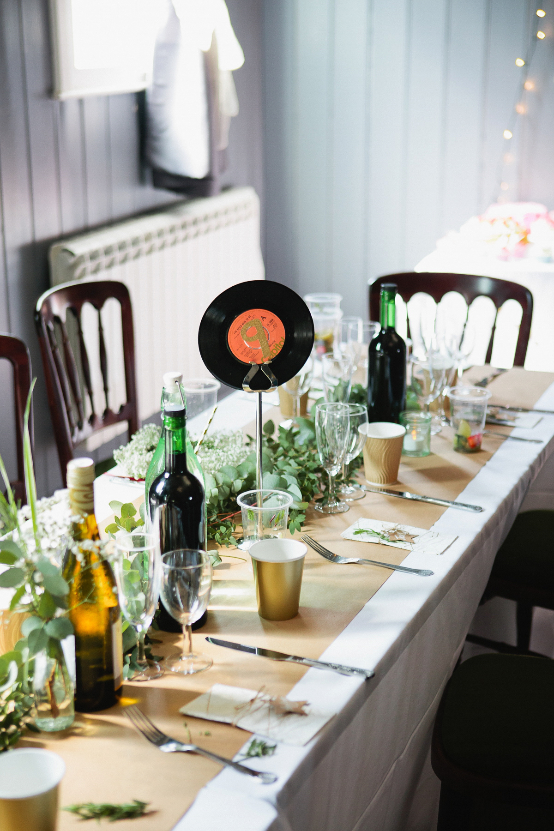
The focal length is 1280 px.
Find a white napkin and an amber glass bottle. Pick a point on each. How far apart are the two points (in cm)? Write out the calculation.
White napkin: at (256, 714), depth ≈ 146.5 cm
Amber glass bottle: at (91, 601), depth ≈ 147.1 cm
Gap in the image plane ≈ 23.0 cm
Depth gap = 147.1 − 146.5 = 0.6 cm
Straight-line distance = √(gap in the image plane² + depth gap²) = √(23.0² + 0.6²) = 23.0 cm
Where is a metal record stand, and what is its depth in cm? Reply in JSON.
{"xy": [259, 426], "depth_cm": 188.3}
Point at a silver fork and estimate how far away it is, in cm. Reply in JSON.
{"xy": [181, 747], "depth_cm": 140.5}
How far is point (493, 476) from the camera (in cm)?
222.3
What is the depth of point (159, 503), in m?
1.622
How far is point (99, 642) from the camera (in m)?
1.468
